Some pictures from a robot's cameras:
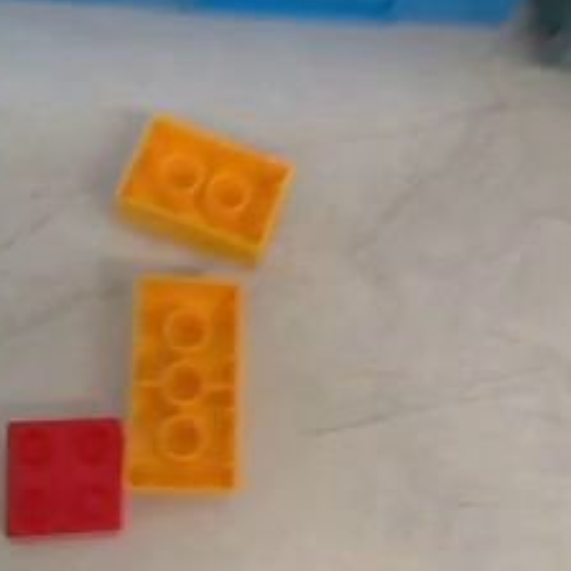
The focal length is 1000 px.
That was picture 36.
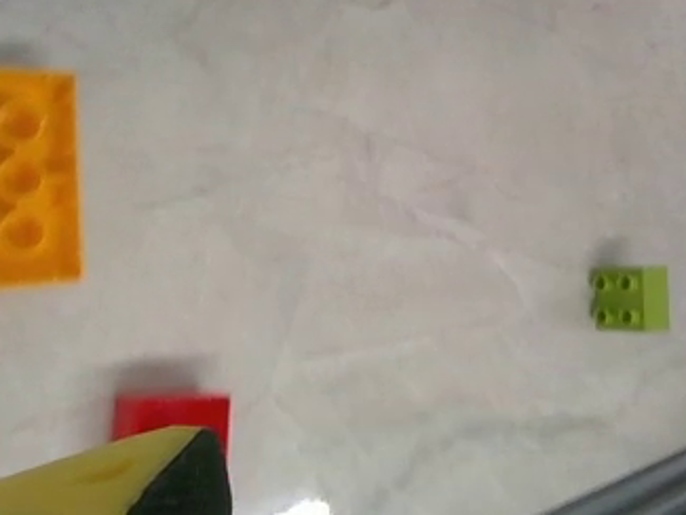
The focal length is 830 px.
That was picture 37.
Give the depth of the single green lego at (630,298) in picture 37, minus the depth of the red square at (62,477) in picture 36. 12.8 centimetres
